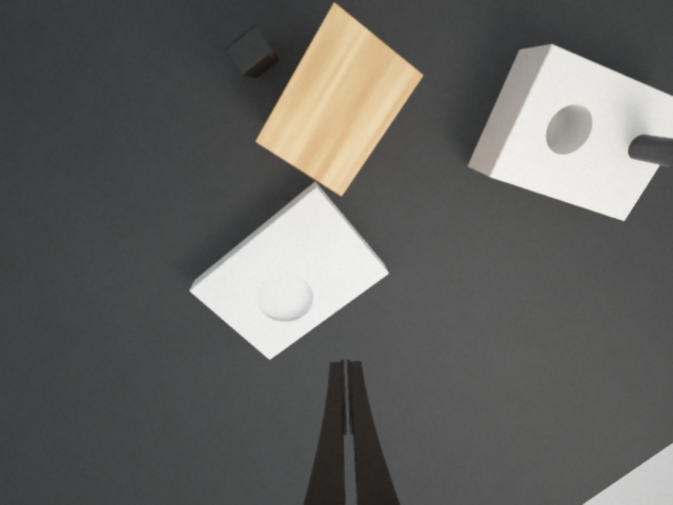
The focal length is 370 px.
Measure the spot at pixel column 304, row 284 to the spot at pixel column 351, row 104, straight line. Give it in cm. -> About 11 cm.
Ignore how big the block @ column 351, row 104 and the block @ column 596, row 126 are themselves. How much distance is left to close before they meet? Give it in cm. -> About 6 cm.
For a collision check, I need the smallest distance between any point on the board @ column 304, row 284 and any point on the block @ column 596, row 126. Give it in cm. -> About 7 cm.
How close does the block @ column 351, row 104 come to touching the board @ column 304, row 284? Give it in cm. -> About 1 cm.
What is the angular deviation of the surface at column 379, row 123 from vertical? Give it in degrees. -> About 90°.
